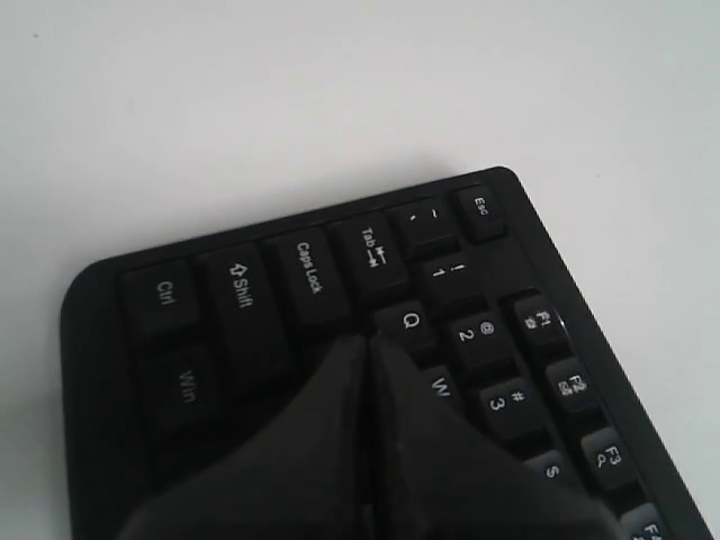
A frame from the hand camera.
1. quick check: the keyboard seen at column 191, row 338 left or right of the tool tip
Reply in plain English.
Horizontally, the keyboard is offset from the gripper to the left.
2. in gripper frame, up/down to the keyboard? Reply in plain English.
Viewed through the wrist-mounted camera, the keyboard is displaced vertically from the gripper's boresight by 0.4 centimetres up.
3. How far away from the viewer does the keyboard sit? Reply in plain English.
The keyboard sits 13.9 centimetres from the camera.
